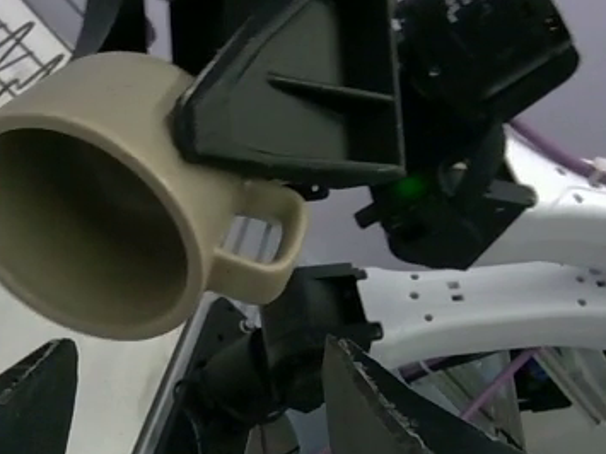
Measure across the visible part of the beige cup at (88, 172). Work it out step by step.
Physical size ≈ 6.4 cm
Endpoints: (17, 95), (201, 295)
Size in the image = √((201 − 17)² + (295 − 95)²) = 272 px
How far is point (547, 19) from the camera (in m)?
0.252
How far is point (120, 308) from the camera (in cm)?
18.2
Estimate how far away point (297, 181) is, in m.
0.186
